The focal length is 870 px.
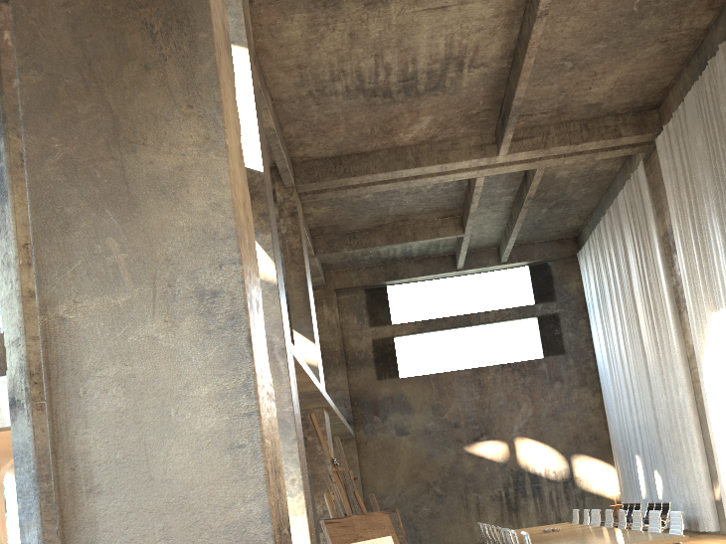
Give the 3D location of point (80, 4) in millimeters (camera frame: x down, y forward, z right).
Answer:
(-1435, 5006, -1537)

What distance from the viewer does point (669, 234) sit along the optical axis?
19.9 metres

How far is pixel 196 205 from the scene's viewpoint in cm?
468

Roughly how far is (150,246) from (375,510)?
2661mm

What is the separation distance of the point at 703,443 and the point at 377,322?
39.8 feet

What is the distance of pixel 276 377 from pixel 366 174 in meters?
9.24

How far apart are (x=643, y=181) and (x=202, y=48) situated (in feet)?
57.6

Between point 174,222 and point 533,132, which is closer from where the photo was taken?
point 174,222

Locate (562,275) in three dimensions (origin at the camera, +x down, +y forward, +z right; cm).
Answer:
(15, 2871, 649)

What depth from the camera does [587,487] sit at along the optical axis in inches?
1058

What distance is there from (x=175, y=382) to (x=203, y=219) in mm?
869

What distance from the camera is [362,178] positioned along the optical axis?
19.9 metres

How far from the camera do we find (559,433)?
89.8ft

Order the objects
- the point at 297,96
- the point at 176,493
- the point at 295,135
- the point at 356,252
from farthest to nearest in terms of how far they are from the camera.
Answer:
the point at 356,252 → the point at 295,135 → the point at 297,96 → the point at 176,493

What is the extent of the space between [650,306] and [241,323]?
18.4 m

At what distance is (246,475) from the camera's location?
4291 millimetres

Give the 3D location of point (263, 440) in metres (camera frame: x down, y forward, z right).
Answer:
(0.84, 4.34, -0.51)

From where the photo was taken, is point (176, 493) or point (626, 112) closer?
point (176, 493)

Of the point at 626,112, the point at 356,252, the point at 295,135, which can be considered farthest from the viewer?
the point at 356,252

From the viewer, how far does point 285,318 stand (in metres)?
11.9

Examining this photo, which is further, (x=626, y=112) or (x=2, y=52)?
(x=626, y=112)

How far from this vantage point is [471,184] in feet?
72.1

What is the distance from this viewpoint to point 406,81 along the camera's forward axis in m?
17.0
